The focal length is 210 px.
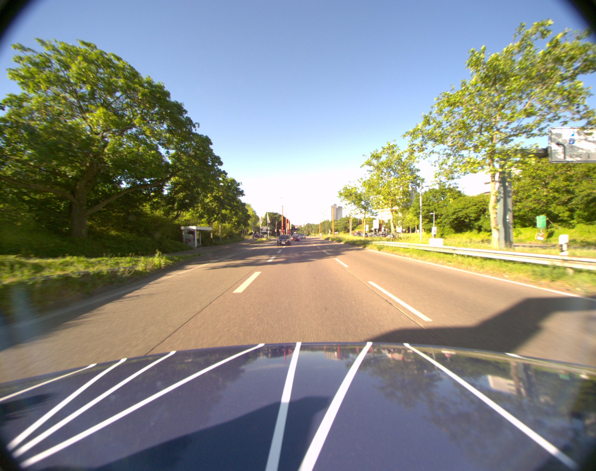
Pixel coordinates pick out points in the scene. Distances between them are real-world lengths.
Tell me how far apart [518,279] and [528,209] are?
1678 inches

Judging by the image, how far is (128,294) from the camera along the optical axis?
250 inches

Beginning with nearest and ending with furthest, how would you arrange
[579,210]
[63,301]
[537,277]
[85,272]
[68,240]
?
[63,301], [537,277], [85,272], [68,240], [579,210]

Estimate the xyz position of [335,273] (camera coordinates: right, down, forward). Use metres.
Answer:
(1.49, 1.47, 8.64)

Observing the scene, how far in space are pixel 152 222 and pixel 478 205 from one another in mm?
50153

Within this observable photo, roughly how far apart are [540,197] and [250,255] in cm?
3746

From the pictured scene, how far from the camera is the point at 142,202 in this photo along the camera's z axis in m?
16.9

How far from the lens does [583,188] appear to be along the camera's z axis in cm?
2465

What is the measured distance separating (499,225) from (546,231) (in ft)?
95.7

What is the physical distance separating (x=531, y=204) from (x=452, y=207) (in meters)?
15.4

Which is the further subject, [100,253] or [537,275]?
[100,253]

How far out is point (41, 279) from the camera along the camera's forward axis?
5.69 metres

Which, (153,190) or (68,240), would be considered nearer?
(68,240)

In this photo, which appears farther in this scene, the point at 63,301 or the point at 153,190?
the point at 153,190

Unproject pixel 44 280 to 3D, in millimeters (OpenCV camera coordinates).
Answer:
(-5868, 987, 4831)

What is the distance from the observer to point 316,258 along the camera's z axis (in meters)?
13.7

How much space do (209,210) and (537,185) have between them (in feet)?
140

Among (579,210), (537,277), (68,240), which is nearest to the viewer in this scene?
(537,277)

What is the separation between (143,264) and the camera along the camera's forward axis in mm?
9690

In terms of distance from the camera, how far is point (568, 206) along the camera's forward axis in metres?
25.9

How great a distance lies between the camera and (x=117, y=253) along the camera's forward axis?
12.7 m

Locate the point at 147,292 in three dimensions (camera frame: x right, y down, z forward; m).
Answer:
(-4.82, 1.72, 6.64)

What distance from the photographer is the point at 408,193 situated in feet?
67.6
